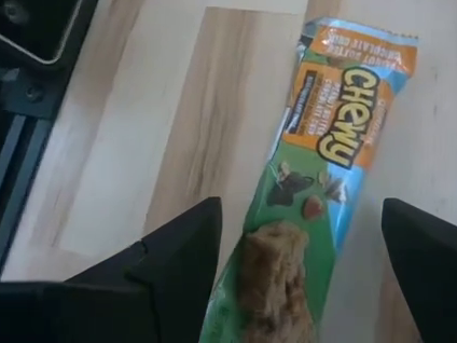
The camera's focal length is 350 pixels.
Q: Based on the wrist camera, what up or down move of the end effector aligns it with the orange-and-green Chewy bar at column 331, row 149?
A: Roughly 1.7cm up.
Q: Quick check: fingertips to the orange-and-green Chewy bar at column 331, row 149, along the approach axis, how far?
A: About 0.9cm, forward only.
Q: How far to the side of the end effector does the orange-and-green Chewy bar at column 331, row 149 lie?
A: Looks like 0.9cm to the right.
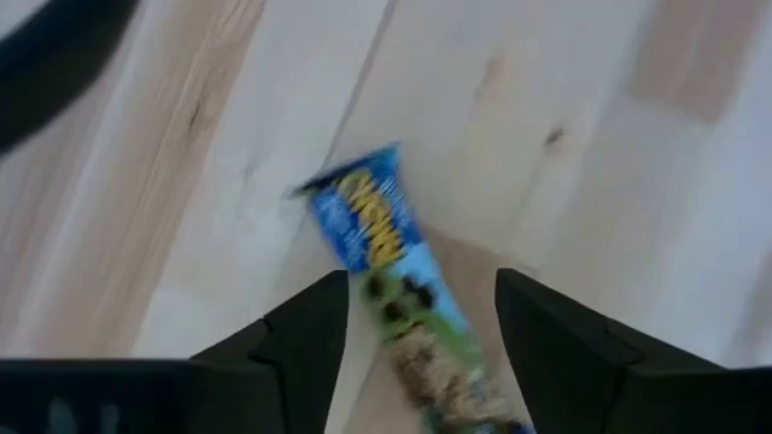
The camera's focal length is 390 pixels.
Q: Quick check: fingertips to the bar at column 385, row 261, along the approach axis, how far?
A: About 2.4cm, forward only.
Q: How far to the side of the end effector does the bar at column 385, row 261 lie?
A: Looks like 1.1cm to the left.
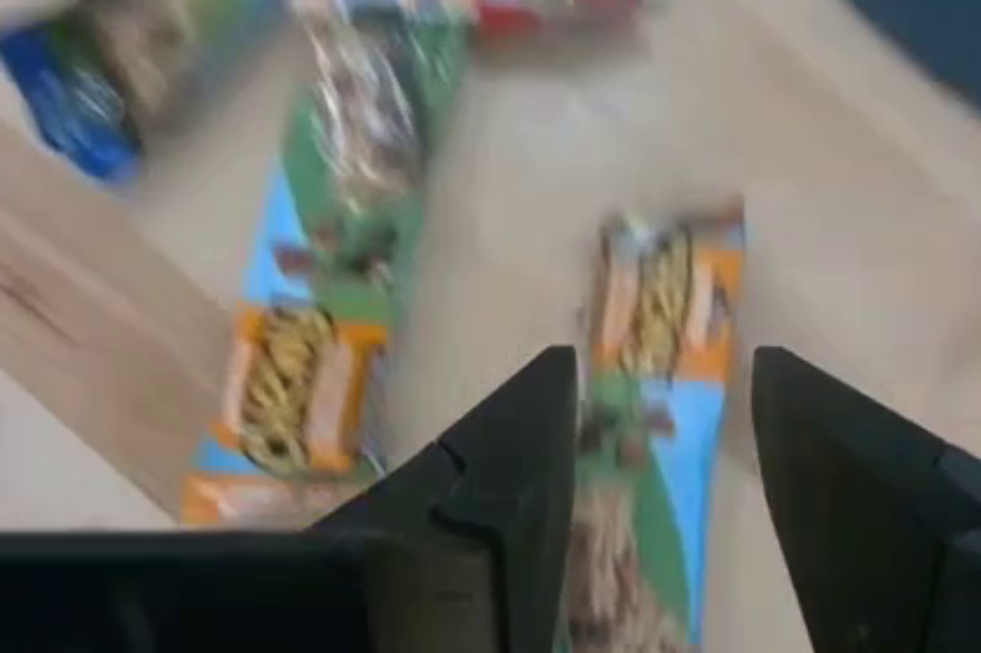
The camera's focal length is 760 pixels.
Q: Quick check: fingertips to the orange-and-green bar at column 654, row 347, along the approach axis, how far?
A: About 5.4cm, forward only.
